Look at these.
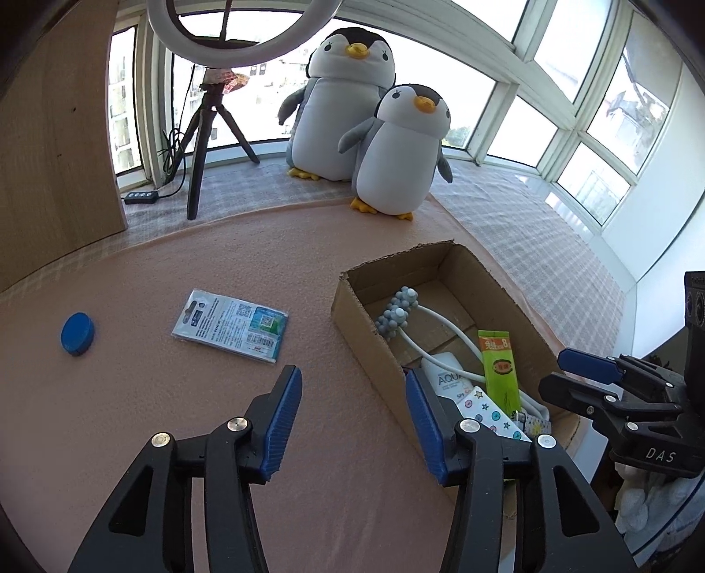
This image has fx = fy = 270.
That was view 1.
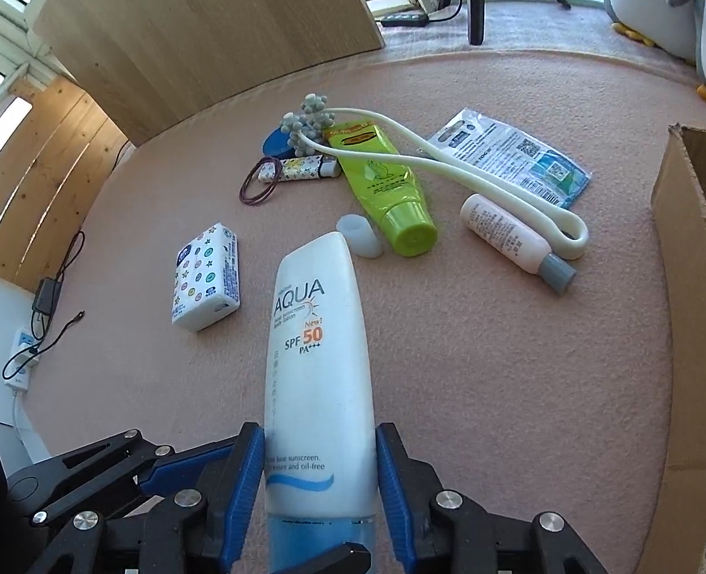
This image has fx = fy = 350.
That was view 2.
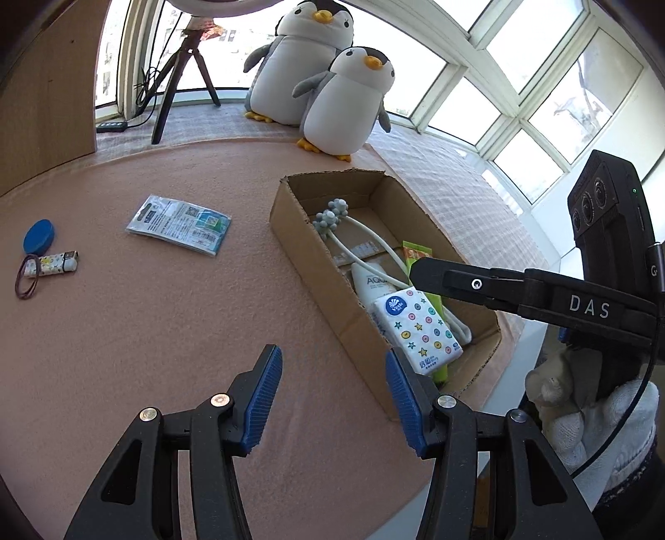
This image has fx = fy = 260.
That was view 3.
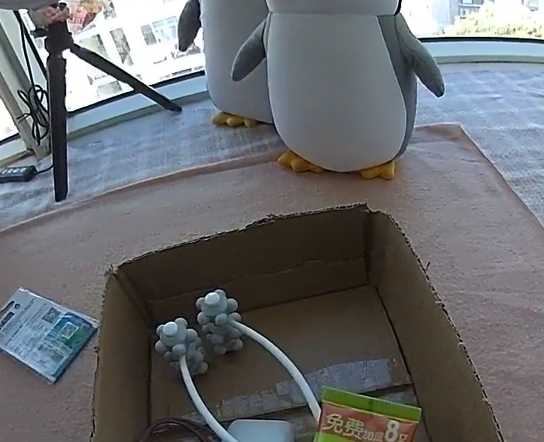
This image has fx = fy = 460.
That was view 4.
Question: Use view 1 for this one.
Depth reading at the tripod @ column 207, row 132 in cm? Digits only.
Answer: 28.2

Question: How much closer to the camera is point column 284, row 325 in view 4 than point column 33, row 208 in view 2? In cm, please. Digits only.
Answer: 18.9

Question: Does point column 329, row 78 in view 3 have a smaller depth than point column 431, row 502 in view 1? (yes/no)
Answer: no

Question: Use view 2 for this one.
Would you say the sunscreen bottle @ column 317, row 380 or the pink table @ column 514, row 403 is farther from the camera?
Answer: pink table

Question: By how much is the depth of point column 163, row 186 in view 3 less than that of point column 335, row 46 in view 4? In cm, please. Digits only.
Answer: 8.4

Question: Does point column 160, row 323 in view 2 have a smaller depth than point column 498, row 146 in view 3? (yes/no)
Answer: yes

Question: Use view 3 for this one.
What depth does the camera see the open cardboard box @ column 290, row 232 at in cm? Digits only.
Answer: 24.2

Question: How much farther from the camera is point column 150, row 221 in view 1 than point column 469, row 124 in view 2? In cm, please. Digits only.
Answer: 7.6

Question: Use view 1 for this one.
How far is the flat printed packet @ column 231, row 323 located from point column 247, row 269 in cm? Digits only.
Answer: 7.7

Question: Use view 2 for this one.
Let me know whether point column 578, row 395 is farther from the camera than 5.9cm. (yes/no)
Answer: yes

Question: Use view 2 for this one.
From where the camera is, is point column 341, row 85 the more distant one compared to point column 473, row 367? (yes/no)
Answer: yes

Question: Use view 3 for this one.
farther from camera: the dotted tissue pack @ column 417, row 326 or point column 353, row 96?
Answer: point column 353, row 96

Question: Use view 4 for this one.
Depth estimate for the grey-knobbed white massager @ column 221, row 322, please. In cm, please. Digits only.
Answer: 24.4

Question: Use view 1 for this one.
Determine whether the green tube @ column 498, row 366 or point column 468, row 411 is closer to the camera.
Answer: point column 468, row 411

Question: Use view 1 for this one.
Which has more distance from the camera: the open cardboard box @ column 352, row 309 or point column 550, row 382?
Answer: open cardboard box @ column 352, row 309

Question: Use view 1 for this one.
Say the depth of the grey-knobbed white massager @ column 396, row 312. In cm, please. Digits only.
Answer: 23.2

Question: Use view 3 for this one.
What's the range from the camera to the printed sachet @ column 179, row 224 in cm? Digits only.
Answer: 22.4

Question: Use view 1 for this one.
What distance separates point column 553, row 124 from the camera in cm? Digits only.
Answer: 82.8

